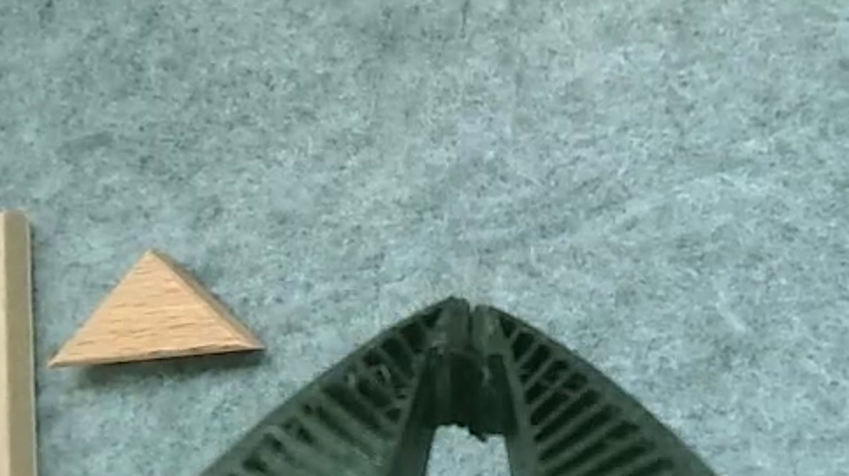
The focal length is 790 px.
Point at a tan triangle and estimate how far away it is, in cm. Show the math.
Pixel: (157, 317)
Opposite edges: (147, 252), (156, 356)
Span in the image = sqrt((156 - 147)^2 + (356 - 252)^2) = 104 px
Actual span: about 2.4 cm
Distance = focal length * actual span / span in the image = 790 * 2.4 / 104 = 18.2 cm
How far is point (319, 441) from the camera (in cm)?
9.2
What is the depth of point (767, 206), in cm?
17.9
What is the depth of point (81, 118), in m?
0.204
